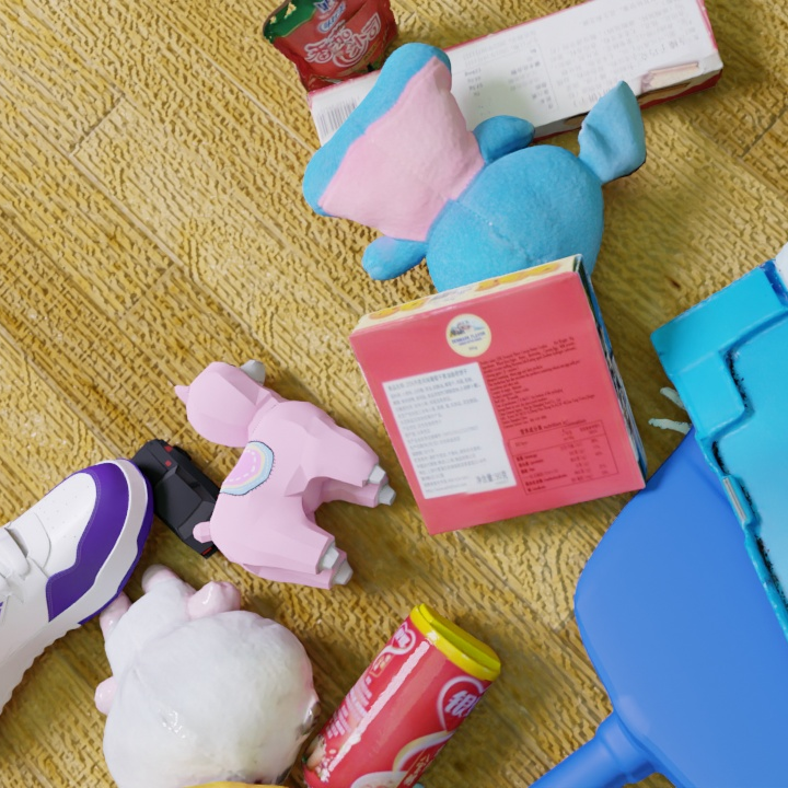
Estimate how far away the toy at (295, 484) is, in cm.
64.8
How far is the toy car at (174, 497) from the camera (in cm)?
67.5
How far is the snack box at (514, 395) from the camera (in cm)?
60.8
